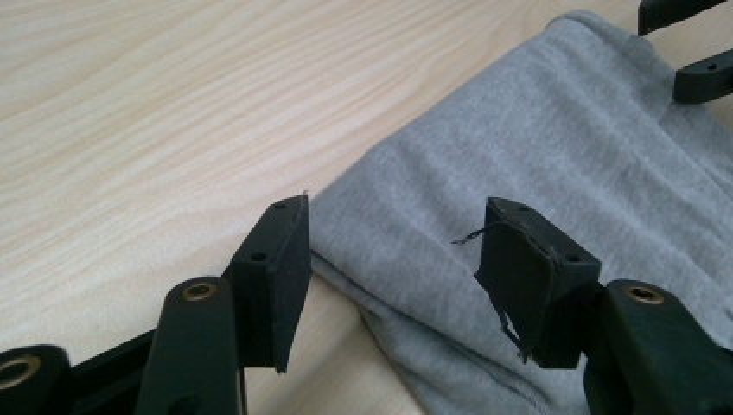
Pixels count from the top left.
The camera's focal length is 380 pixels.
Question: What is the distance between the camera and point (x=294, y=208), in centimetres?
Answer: The camera is 9.3 centimetres from point (x=294, y=208).

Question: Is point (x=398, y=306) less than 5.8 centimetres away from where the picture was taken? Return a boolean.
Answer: False

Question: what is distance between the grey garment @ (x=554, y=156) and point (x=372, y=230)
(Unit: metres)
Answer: Close to 0.100 metres.

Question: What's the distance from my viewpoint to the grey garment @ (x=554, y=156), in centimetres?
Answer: Close to 17.7 centimetres.

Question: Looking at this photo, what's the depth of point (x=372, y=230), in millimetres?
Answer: 139 millimetres, roughly.

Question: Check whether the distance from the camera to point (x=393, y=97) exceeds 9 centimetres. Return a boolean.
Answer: True

